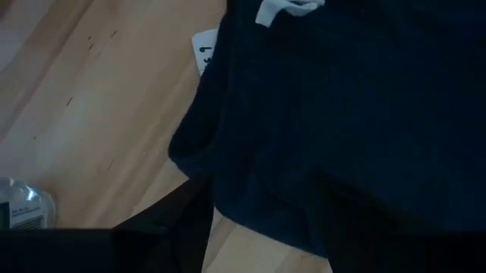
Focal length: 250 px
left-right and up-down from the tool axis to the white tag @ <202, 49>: 4.2 centimetres to the left / 5.6 centimetres up.
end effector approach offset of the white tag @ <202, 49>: 9.8 centimetres.
